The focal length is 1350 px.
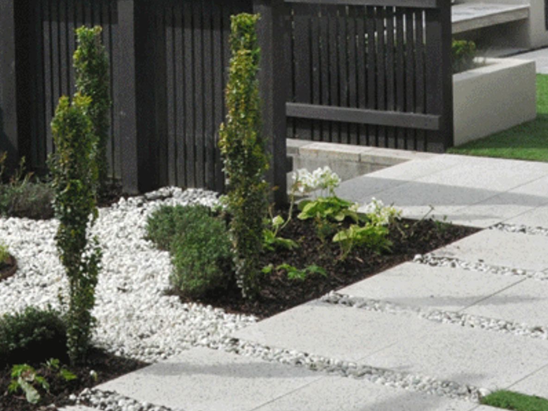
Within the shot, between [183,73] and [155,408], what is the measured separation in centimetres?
354

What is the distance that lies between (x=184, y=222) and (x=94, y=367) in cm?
182

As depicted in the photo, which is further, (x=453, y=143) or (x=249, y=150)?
(x=453, y=143)

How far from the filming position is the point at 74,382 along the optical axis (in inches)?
190

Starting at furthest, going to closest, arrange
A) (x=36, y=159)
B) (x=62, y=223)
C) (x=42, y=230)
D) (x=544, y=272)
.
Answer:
(x=36, y=159)
(x=42, y=230)
(x=544, y=272)
(x=62, y=223)

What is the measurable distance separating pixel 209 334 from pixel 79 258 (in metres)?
0.66

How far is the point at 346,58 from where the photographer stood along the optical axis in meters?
8.93

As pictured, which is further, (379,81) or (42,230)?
(379,81)

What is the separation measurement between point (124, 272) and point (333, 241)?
1021mm

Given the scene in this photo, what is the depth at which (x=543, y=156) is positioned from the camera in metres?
8.44

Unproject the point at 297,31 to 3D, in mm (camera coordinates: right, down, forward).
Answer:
(158, -1186, 9169)

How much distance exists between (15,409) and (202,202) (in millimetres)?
3115

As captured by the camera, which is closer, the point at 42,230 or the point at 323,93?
the point at 42,230

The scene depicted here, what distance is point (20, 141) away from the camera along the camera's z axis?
28.1 ft

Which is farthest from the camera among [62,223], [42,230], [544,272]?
[42,230]

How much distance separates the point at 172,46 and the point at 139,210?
101 cm

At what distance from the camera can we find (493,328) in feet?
17.4

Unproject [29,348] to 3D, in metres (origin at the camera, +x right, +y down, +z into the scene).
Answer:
(-0.92, 0.53, 5.05)

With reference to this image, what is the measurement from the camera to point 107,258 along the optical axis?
21.5ft

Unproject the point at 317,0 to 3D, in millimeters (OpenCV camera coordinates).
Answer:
(284, -1346, 8821)

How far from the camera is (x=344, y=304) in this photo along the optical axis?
18.7ft

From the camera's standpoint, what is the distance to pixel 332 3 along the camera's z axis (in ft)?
28.9

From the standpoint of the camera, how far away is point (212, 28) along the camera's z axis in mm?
7594
